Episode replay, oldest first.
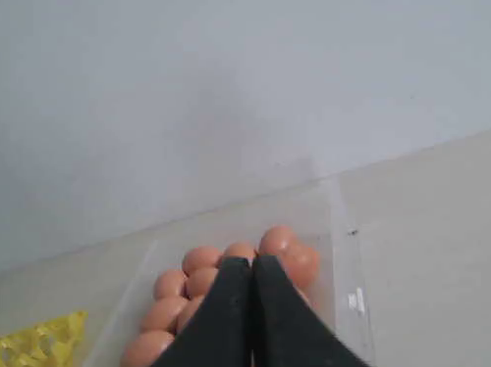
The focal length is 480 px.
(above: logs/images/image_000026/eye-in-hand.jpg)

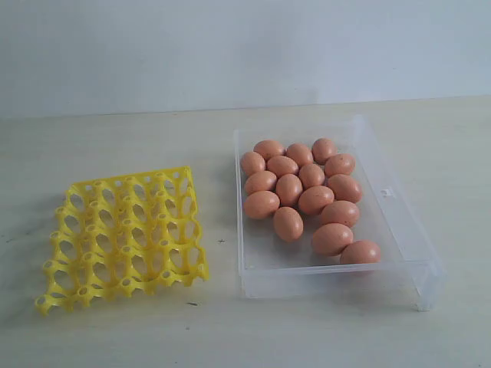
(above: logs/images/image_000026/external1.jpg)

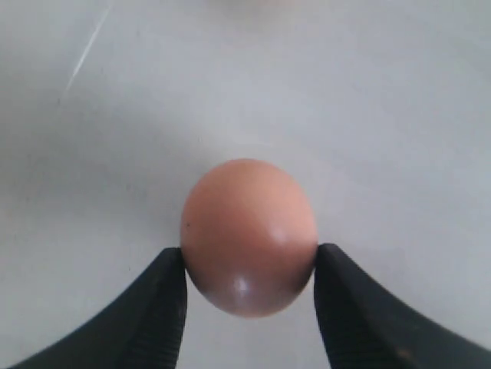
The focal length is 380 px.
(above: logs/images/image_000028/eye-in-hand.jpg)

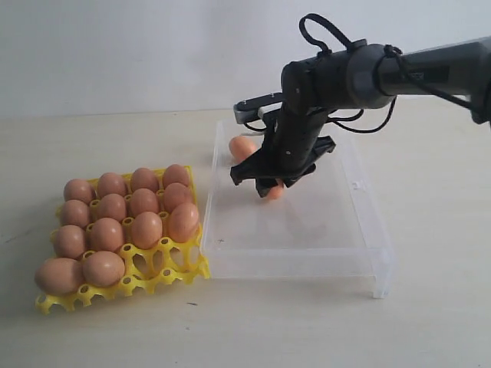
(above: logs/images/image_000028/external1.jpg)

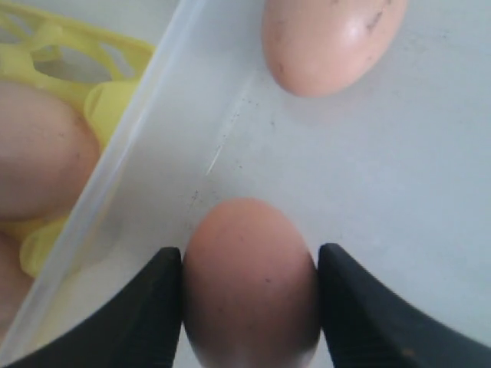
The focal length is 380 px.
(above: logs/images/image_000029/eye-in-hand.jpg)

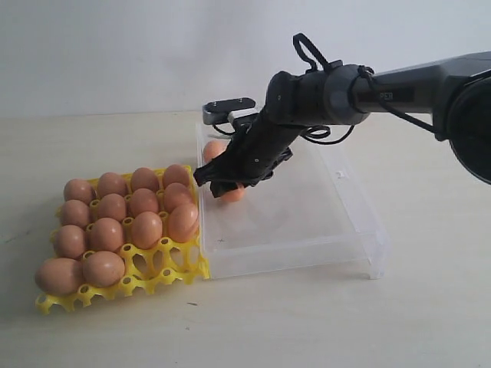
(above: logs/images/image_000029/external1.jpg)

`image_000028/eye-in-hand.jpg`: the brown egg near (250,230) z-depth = 10.3cm
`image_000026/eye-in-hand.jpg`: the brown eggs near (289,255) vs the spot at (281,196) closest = the brown eggs near (289,255)
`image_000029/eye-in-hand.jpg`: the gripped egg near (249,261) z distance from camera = 10.1cm
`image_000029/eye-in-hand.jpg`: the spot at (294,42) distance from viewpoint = 11.3cm
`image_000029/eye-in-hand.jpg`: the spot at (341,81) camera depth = 12.1cm
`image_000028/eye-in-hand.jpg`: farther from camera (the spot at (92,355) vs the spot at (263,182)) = the spot at (263,182)
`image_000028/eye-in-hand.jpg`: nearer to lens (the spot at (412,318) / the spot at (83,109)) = the spot at (412,318)
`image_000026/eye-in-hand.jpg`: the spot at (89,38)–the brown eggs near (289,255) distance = 41.8cm
